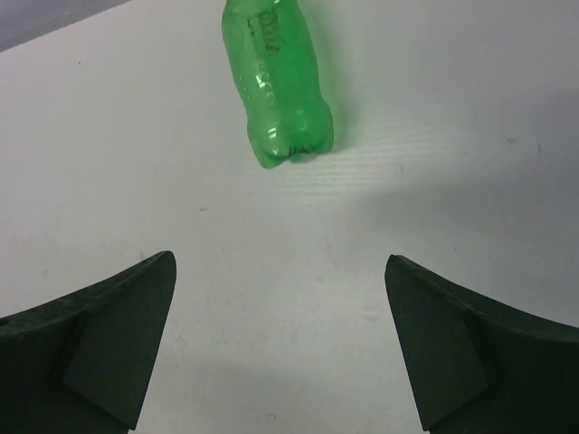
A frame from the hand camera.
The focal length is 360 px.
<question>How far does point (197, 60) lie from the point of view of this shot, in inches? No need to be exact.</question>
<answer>About 12 in.</answer>
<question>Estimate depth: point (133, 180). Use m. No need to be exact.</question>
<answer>About 0.37 m.</answer>
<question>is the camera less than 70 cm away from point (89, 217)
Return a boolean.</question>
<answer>True</answer>
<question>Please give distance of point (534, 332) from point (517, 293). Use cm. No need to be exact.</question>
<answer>About 21 cm.</answer>
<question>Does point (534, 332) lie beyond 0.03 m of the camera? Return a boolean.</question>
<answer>True</answer>
